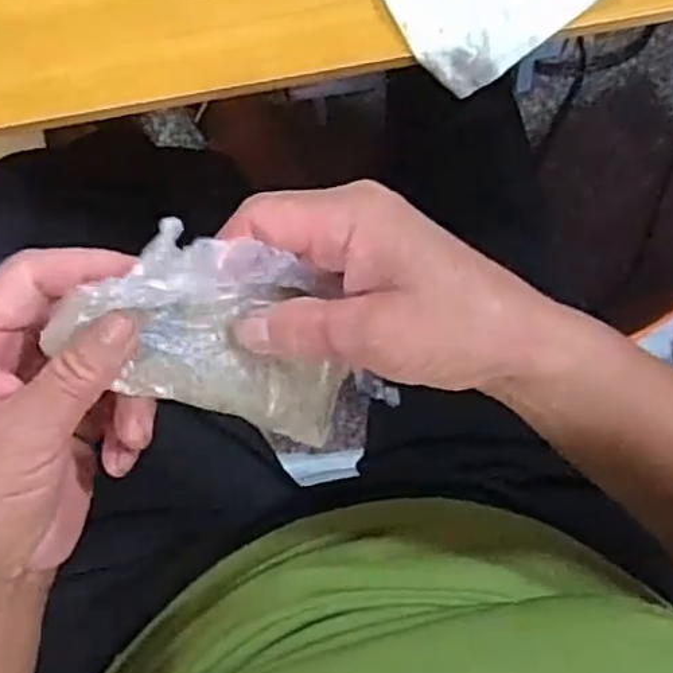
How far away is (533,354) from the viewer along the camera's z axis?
0.909 feet

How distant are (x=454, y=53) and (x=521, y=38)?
33mm

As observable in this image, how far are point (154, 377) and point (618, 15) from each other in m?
0.287

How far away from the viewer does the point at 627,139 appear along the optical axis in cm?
88.2

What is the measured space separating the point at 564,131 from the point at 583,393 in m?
0.663

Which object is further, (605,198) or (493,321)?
(605,198)

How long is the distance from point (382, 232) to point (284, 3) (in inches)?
7.40

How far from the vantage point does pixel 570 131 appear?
882 millimetres

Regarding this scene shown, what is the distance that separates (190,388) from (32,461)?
0.062 metres

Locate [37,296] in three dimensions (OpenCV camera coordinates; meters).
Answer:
(-0.102, -0.014, 0.260)

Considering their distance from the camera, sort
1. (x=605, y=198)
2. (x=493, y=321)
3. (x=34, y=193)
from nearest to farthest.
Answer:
(x=493, y=321) → (x=34, y=193) → (x=605, y=198)

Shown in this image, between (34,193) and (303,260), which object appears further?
(34,193)

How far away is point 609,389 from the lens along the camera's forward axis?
0.294 meters

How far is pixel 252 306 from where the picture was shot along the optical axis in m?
0.284

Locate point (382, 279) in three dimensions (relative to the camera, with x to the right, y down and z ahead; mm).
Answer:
(15, -20, 266)

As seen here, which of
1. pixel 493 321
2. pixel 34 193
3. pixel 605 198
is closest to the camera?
pixel 493 321

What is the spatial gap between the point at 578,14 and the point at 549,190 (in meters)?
0.519

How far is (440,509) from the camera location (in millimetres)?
402

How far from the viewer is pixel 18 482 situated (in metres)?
0.239

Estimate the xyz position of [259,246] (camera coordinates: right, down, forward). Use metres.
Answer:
(-0.028, -0.032, 0.271)

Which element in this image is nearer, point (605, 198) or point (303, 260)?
point (303, 260)

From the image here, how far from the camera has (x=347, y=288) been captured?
10.86 inches

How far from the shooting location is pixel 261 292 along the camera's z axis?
284 millimetres
